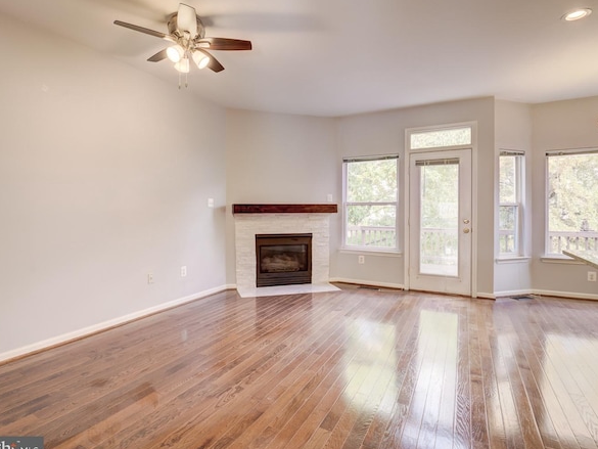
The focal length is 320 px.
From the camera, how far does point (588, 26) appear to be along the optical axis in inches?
101

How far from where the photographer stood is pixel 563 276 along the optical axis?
14.7ft

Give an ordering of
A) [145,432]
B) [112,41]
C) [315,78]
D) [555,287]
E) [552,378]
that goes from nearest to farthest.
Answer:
1. [145,432]
2. [552,378]
3. [112,41]
4. [315,78]
5. [555,287]

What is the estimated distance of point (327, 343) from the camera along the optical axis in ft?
9.44

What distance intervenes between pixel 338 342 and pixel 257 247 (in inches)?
92.0

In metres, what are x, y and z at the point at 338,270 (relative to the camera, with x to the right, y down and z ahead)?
(0.65, 0.75, 5.24)

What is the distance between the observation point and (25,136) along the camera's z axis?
8.23ft

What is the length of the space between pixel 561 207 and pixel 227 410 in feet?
16.5

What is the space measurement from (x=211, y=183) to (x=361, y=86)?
2372mm

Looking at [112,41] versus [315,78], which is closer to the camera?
[112,41]

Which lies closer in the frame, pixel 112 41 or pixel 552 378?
pixel 552 378

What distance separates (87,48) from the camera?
2885 mm

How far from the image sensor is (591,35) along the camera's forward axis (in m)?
2.73

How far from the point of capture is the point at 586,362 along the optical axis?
2.57m

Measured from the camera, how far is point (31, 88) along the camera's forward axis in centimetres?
254

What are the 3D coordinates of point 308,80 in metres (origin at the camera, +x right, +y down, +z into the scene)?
(0.10, -1.67, 3.64)

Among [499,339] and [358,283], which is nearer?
[499,339]

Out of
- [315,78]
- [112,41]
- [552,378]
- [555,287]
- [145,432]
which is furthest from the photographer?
[555,287]

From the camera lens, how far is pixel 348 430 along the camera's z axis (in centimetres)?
176

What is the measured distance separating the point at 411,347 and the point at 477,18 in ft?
8.97

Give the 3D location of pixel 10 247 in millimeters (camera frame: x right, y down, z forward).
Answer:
(-2274, 176, 2447)

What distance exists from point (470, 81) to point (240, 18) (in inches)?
109

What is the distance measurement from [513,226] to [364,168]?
2.27m
